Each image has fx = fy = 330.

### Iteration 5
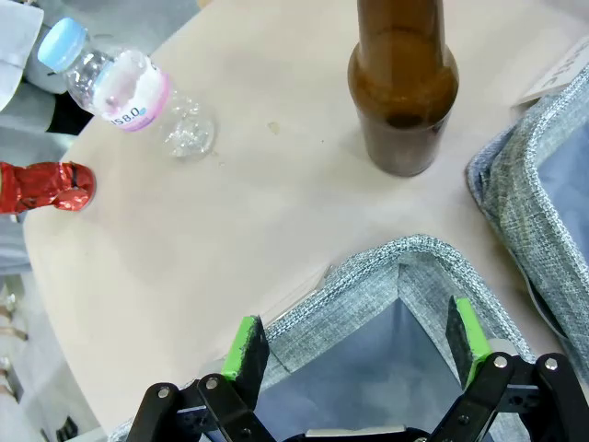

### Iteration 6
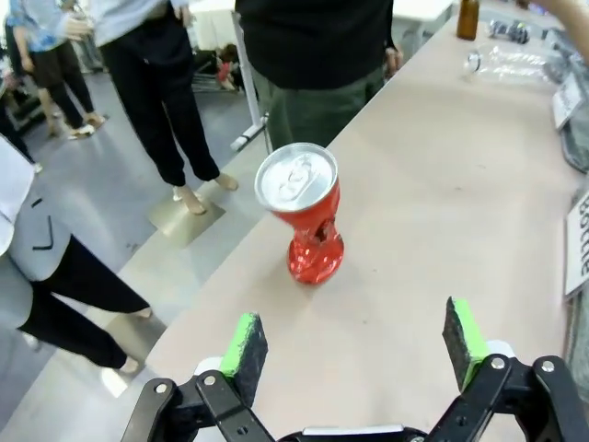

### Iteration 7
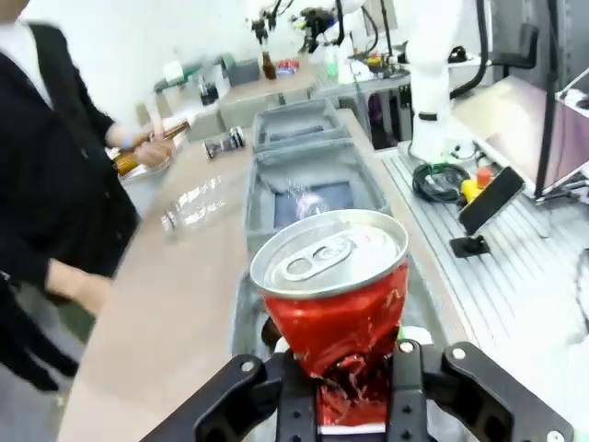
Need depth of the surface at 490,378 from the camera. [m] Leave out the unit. 0.079
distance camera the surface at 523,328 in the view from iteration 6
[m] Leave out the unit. 0.230
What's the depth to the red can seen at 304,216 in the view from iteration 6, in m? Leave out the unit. 0.197
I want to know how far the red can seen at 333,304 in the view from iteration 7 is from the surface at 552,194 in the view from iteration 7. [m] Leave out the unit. 0.883
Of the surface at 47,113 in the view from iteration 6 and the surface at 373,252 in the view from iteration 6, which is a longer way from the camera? surface at 47,113 in the view from iteration 6
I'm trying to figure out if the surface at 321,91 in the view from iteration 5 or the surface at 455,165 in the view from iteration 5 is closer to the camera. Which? surface at 455,165 in the view from iteration 5
